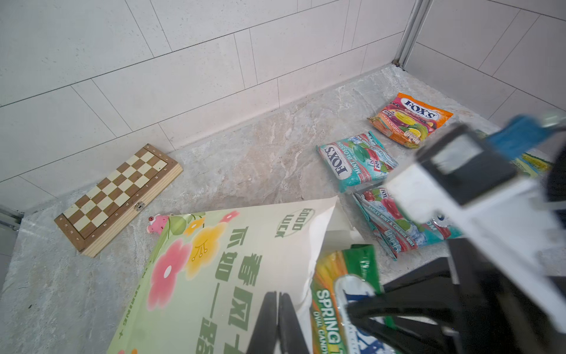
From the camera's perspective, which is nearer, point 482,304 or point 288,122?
point 482,304

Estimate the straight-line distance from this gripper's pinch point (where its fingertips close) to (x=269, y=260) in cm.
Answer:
3.7

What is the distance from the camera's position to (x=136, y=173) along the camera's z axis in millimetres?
459

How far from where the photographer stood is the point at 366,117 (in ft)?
1.762

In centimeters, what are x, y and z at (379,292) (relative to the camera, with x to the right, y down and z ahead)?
(8.0, 7.3, 14.7)

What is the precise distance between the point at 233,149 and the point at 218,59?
19.5 cm

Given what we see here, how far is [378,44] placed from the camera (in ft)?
2.045

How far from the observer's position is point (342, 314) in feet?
0.526

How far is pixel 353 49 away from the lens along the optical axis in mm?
597

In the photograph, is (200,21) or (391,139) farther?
(391,139)

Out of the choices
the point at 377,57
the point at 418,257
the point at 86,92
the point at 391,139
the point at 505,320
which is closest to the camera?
the point at 505,320

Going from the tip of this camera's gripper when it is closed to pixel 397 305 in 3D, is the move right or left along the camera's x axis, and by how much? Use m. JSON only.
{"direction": "right", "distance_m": 0.082}

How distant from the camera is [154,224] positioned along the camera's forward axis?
38.7 centimetres

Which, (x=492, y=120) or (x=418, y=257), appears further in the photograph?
(x=492, y=120)

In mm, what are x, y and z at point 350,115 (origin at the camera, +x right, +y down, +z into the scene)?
(211, -187, 544)

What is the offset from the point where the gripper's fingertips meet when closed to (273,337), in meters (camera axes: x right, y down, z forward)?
(0.001, -0.004, -0.028)

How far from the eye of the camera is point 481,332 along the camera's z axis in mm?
97

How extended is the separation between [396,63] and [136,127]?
0.841m

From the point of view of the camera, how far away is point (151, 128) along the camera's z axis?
1.618ft

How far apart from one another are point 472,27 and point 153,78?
2.608 feet

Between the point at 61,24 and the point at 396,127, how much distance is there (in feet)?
2.154

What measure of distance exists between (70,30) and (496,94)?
937 mm

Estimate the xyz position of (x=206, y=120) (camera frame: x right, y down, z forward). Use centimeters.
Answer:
(-18.7, -17.4, 54.3)

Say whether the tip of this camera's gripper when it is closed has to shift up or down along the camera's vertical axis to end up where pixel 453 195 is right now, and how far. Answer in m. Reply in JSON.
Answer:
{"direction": "up", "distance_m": 0.048}

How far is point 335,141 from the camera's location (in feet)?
1.524

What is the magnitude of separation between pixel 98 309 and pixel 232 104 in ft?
1.629

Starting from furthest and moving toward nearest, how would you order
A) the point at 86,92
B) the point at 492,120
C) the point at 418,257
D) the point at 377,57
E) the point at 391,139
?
the point at 377,57
the point at 492,120
the point at 391,139
the point at 86,92
the point at 418,257
